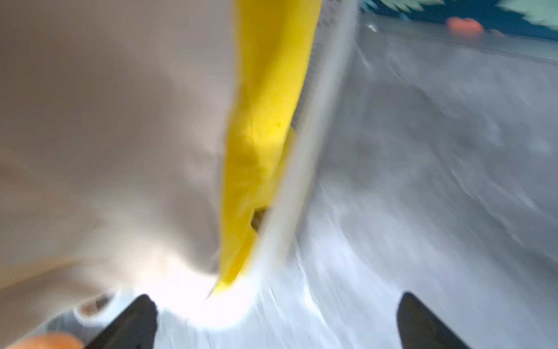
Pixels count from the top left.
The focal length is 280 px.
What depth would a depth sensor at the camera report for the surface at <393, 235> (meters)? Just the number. 0.238
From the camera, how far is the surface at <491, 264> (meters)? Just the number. 0.205
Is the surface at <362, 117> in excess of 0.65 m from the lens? No.
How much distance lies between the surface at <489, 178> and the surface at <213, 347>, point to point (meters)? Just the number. 0.272
